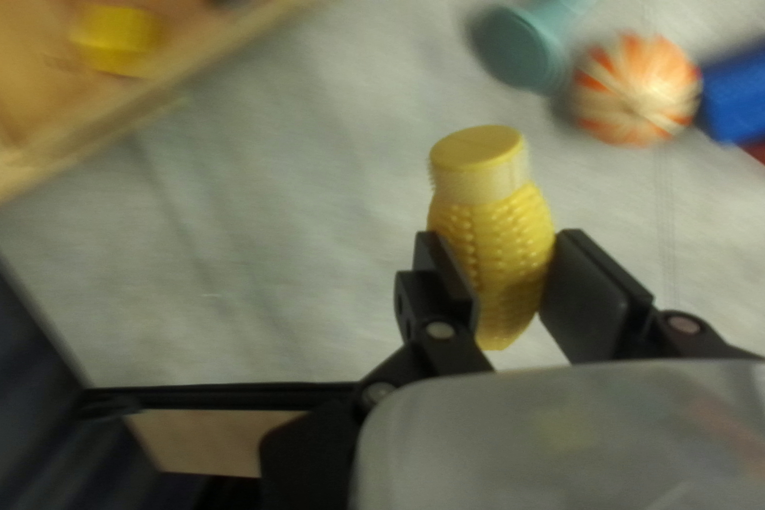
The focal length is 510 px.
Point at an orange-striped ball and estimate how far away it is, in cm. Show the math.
Pixel: (636, 84)
Endpoints: (633, 146), (640, 36)
Size in pixels = sqrt((640 - 633)**2 + (146 - 36)**2) = 110 px
Physical size ~ 5.5 cm
Depth = focal length * physical size / size in pixels = 510 * 5.5 / 110 = 25.5 cm
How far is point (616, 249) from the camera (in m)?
0.34
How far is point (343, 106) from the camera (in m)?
0.34
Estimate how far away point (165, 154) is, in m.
0.40
